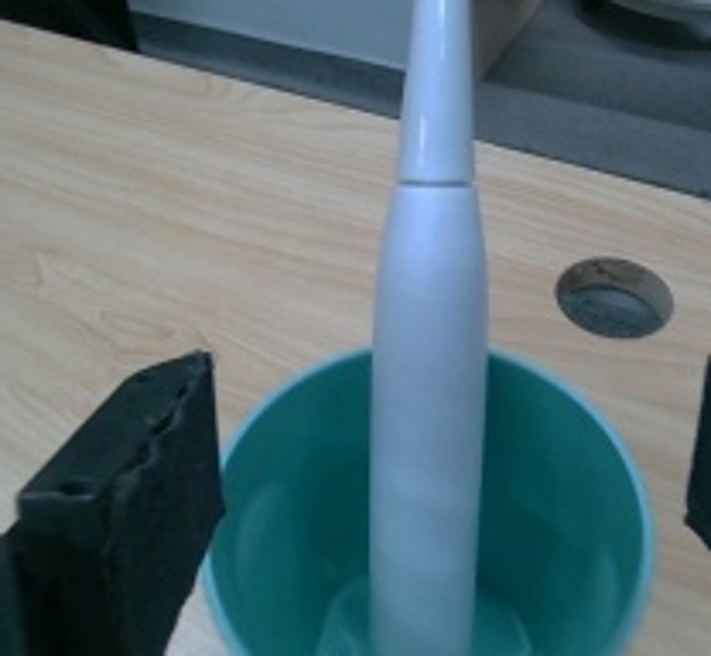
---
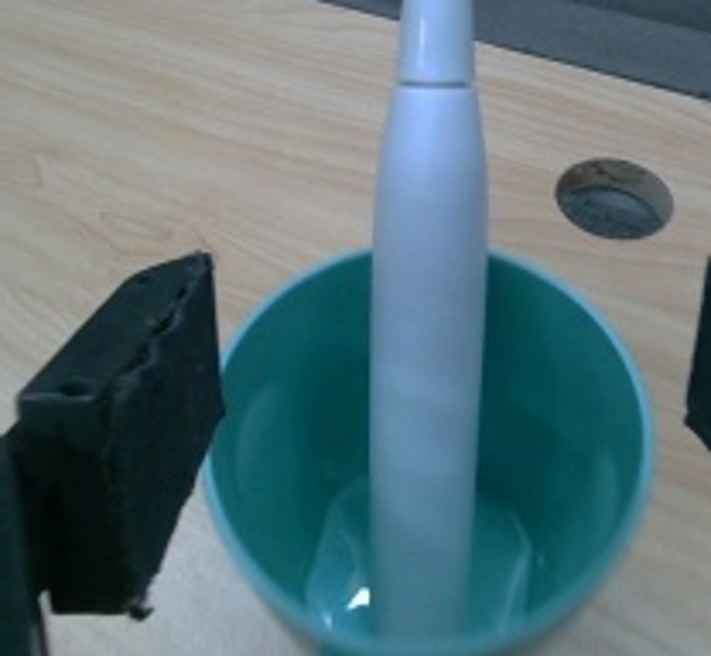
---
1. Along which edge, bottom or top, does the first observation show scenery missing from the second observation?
top
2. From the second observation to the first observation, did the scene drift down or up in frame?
down
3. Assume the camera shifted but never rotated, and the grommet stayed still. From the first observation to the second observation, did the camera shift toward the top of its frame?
no
